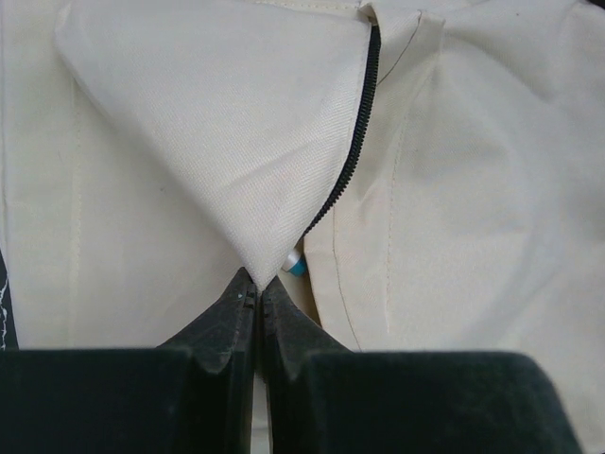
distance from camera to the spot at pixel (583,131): 258 mm
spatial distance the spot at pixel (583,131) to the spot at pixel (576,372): 147 mm
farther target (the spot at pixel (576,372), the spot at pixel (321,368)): the spot at pixel (576,372)
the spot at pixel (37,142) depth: 225 mm
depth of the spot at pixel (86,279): 227 mm
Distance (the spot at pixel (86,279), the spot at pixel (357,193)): 165 mm
